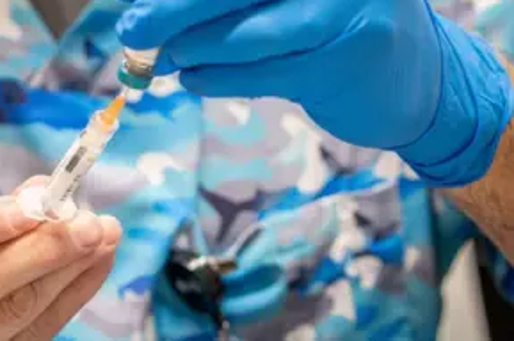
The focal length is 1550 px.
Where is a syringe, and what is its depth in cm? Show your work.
Location: (80, 160)
Edge pixels: (45, 215), (125, 89)
Apparent span = sqrt((125 - 45)**2 + (215 - 89)**2) = 149 px
True span ~ 7.0 cm
Depth = focal length * true span / apparent span = 1550 * 7.0 / 149 = 72.8 cm
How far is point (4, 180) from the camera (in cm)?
89.8
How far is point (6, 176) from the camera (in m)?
0.90
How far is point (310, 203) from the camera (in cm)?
87.1
